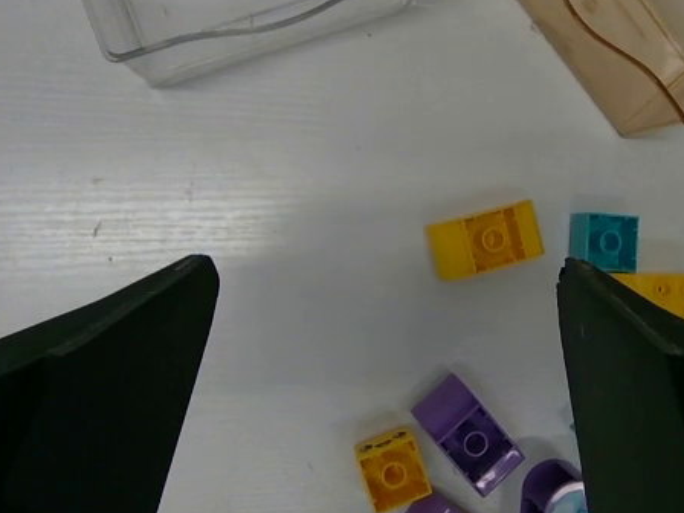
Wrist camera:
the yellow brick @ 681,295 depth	32.3 centimetres
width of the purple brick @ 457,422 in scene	3.0 centimetres
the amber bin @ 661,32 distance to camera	36.9 centimetres
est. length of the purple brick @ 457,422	5.8 centimetres
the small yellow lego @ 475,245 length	5.9 centimetres
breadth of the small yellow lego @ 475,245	3.0 centimetres
